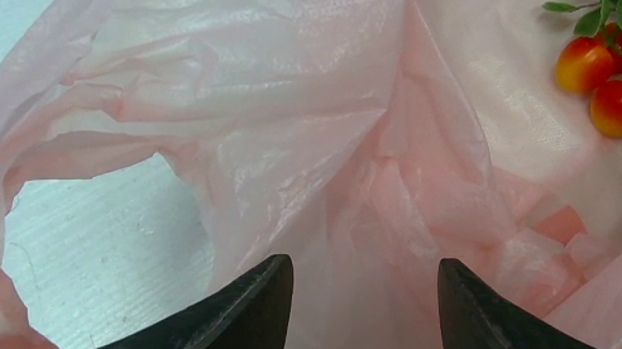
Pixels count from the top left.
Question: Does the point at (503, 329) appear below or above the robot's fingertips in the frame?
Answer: Below.

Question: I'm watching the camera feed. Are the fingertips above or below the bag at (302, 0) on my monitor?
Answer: Below.

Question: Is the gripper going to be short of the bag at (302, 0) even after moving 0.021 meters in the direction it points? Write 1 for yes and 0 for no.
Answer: 1

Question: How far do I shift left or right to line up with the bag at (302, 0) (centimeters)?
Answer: Left: 1.7 centimeters.

